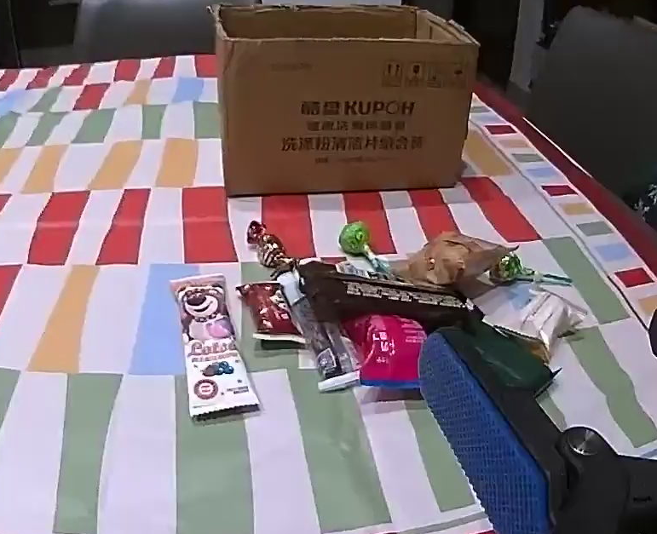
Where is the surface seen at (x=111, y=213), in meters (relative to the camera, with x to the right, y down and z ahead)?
(-0.196, -0.046, 0.444)

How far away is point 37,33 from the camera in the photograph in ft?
9.55

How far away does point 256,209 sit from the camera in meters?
0.47

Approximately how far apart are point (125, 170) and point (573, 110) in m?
0.85

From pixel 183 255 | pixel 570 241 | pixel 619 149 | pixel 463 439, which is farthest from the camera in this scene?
pixel 619 149

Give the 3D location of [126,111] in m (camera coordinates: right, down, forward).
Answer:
(-0.260, -0.201, 0.625)

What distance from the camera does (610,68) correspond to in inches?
33.40

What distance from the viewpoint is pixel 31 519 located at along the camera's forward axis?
219 millimetres

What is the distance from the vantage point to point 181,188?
486 mm

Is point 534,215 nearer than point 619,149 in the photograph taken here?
Yes

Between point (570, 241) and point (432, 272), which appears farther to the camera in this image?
point (570, 241)

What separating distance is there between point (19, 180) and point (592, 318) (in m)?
0.56

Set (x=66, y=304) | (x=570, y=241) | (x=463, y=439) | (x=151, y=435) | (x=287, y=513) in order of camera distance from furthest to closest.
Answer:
1. (x=570, y=241)
2. (x=66, y=304)
3. (x=151, y=435)
4. (x=287, y=513)
5. (x=463, y=439)

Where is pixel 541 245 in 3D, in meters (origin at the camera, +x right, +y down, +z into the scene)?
(0.198, -0.013, 0.458)

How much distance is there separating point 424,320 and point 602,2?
9.485ft

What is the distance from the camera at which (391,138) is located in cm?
47.1

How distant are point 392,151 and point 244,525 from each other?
0.35 meters

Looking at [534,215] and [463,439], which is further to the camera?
[534,215]

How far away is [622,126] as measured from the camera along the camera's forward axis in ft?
2.75

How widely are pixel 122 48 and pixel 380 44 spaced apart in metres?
0.67

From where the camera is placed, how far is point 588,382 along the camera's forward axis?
33.5cm

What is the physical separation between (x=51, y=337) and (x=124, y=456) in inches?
4.43

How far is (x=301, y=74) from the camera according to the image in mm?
413
